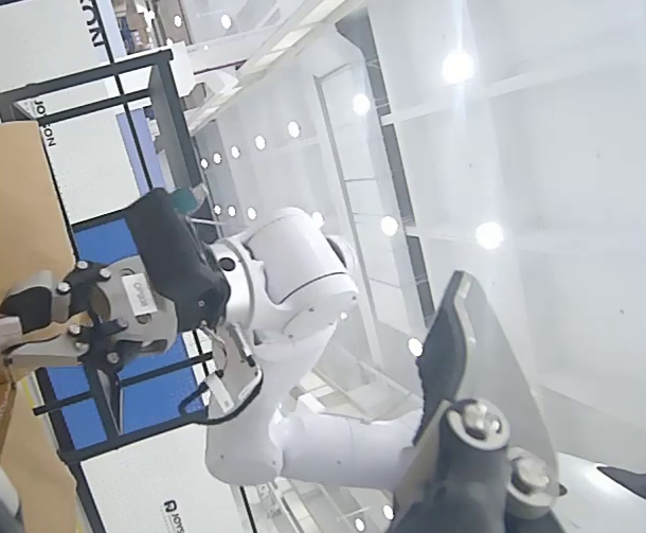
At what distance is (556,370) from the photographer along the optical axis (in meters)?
5.701

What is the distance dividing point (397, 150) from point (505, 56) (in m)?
1.667

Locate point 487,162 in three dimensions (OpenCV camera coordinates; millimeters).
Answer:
(1648, -1062, 5621)

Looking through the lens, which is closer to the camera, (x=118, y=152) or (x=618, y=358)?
(x=118, y=152)

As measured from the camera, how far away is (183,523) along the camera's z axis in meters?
3.202

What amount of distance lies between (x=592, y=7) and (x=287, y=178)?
4383 mm

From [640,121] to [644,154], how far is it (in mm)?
267

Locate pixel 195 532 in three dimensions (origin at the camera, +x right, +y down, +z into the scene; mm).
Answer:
(-815, 1747, 3231)

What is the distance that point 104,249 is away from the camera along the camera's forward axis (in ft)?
9.358

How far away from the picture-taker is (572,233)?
5.221 m

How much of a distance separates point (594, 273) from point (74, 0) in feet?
15.825

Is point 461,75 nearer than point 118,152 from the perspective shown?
No

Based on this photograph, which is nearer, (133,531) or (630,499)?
(630,499)

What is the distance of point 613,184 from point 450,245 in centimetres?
179.9

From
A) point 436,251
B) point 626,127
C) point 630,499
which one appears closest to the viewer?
point 630,499

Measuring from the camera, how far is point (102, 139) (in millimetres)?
2768

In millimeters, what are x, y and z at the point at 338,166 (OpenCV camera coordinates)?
(202, -1371, 7201)

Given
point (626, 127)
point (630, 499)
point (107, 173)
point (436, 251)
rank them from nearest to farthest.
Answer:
point (630, 499)
point (107, 173)
point (626, 127)
point (436, 251)

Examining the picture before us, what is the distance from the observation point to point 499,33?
5.099 meters

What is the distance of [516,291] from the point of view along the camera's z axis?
19.091ft

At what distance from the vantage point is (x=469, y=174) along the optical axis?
5.827 meters

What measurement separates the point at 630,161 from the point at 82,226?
439.3cm

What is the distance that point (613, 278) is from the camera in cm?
503.4
